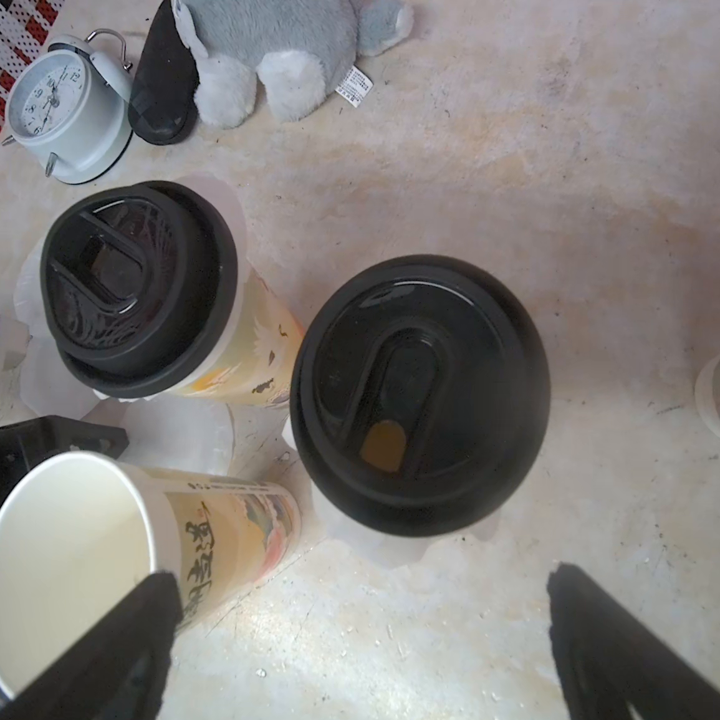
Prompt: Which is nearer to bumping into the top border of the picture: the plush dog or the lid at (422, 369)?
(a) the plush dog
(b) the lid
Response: a

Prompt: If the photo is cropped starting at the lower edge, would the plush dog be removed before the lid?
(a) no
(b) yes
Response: a

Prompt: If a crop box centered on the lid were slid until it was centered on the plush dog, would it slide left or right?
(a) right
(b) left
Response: b

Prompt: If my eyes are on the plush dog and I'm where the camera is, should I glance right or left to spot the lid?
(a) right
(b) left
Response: a

